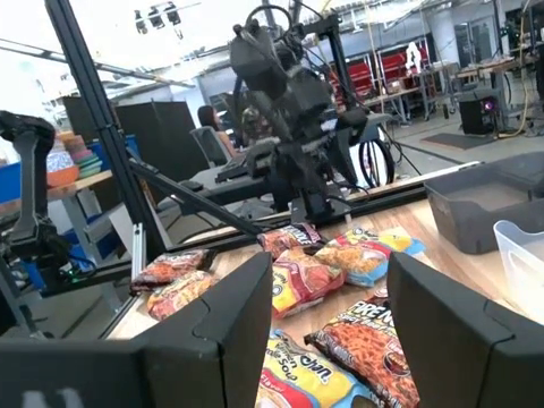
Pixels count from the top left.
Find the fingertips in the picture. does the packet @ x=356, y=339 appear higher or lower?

Lower

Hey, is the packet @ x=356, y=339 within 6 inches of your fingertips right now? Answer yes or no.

No

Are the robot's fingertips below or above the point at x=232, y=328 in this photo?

Above

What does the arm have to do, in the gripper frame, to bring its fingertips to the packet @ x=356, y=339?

Right: 1.7 inches, down: 6.8 inches and forward: 6.6 inches

